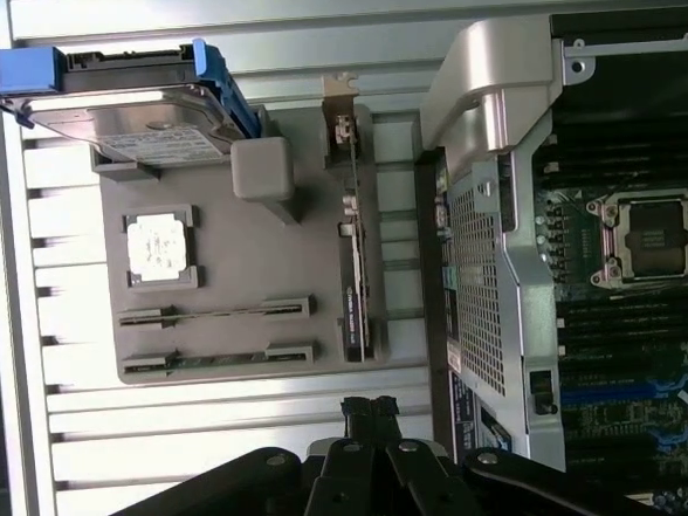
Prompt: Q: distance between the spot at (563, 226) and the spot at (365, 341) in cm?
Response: Close to 18.3 centimetres.

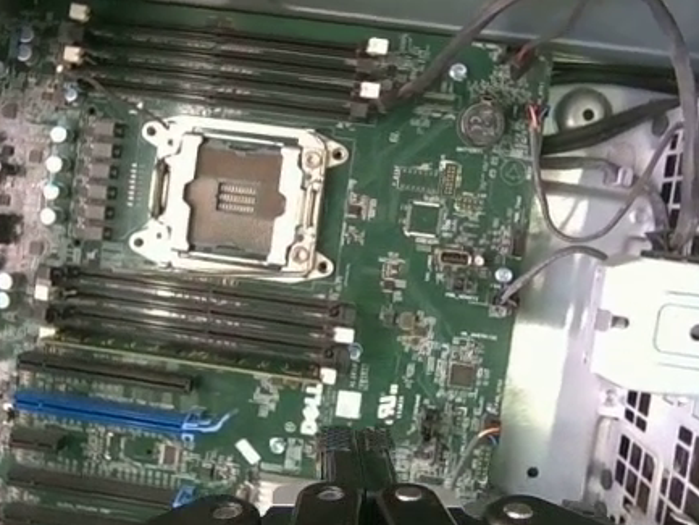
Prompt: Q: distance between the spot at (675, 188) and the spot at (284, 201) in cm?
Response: Close to 18.6 centimetres.

